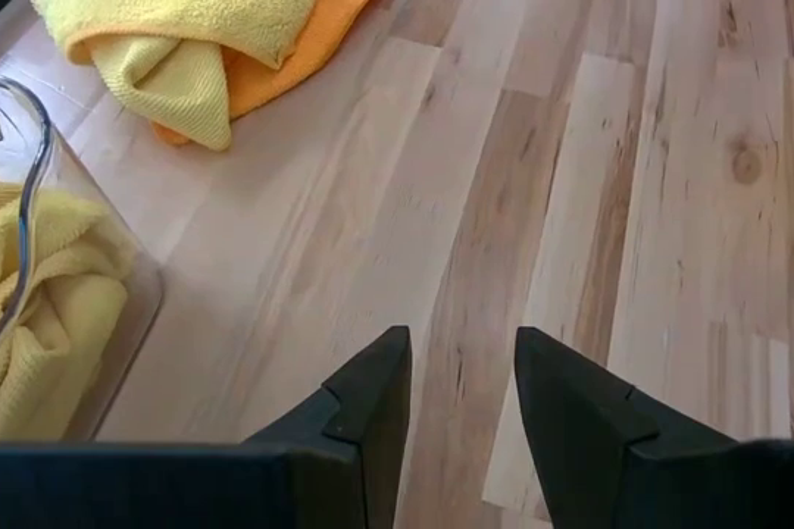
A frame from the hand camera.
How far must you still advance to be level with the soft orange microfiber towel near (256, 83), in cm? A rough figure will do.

20 cm

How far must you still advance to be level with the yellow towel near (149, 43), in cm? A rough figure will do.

16 cm

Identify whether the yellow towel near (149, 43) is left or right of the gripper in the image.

left

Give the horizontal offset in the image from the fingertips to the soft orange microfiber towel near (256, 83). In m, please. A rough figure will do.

0.11 m left

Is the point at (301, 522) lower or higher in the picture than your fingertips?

lower

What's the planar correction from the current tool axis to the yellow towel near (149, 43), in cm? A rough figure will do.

15 cm left, 8 cm up

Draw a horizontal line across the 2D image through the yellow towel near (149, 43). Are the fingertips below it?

yes

